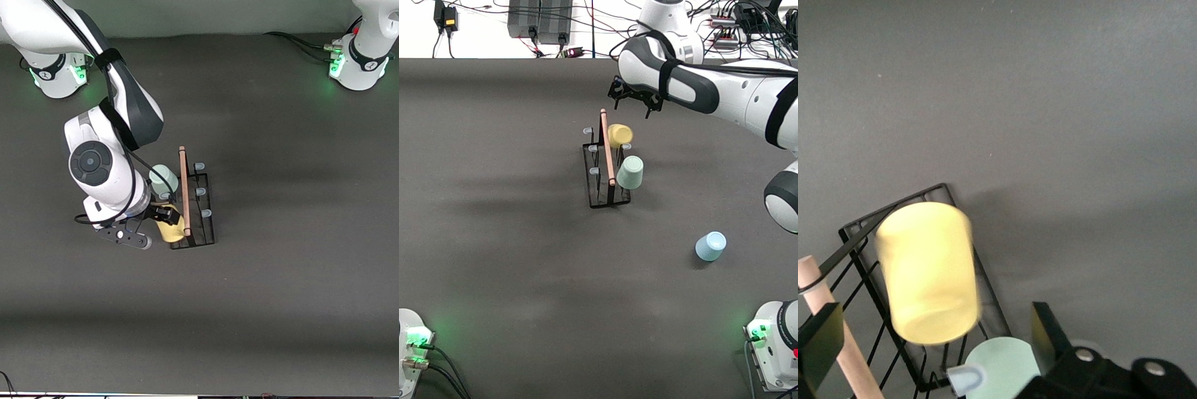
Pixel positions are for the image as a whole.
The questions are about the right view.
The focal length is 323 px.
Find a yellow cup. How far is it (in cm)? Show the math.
Pixel: (928, 270)
Edge pixels: (917, 203), (941, 343)
Span in pixels = sqrt((941 - 917)^2 + (343 - 203)^2) = 142 px
True span: about 10.1 cm
Depth = focal length * true span / span in pixels = 323 * 10.1 / 142 = 23.0 cm
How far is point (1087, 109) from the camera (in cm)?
31.4
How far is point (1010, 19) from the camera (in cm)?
30.3
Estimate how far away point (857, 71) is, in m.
0.326
